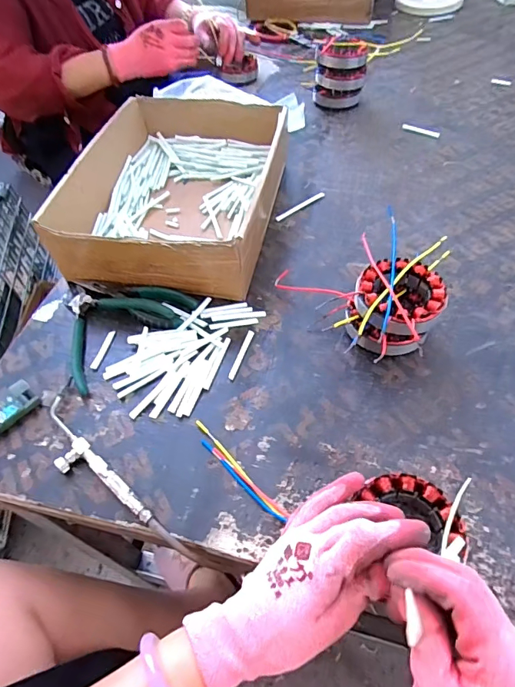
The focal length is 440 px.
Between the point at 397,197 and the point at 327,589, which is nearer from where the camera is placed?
the point at 327,589

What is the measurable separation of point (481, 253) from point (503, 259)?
2.6 centimetres

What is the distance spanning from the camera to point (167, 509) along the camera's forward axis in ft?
1.229

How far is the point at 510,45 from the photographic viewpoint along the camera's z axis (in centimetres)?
91.3

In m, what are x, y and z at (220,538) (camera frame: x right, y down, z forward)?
(-0.031, 0.160, 0.359)

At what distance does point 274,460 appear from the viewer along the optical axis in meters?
0.398

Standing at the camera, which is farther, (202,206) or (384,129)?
(384,129)

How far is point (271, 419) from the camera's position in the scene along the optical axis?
424mm

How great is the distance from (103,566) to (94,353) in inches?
24.39

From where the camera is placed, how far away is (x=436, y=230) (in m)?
0.583

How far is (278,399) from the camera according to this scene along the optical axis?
43.8cm

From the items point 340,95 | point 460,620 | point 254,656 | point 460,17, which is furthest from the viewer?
point 460,17

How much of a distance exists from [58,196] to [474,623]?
1.802 feet

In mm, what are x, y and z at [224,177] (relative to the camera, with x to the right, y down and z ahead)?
(-50, -249, 657)

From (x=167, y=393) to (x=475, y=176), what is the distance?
551 mm

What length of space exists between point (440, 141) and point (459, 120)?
0.272ft

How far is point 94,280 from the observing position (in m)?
0.539

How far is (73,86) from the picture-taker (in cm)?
77.4

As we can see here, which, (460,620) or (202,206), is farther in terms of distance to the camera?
(202,206)

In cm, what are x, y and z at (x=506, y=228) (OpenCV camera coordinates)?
(32.7, -15.1, 57.6)

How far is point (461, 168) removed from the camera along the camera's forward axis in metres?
0.664

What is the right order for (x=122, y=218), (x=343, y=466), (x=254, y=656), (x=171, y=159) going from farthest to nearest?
(x=171, y=159) > (x=122, y=218) > (x=343, y=466) > (x=254, y=656)

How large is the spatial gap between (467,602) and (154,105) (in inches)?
28.05
